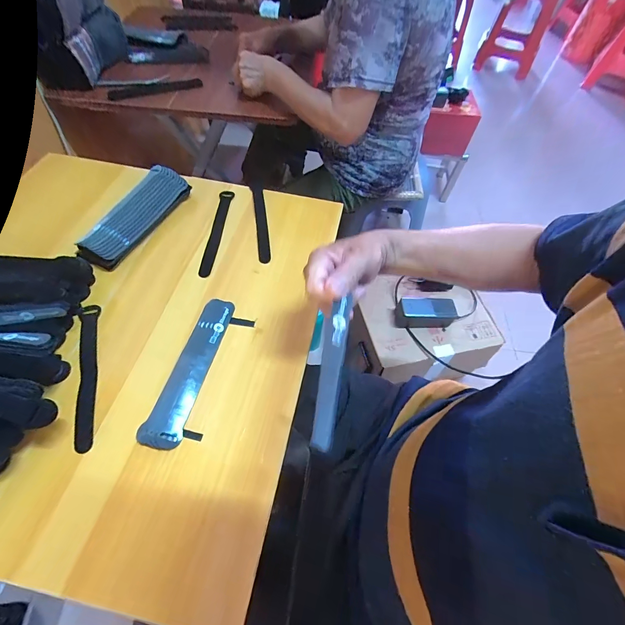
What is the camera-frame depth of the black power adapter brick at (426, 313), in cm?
77.1
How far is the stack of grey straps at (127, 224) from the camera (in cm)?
52.4
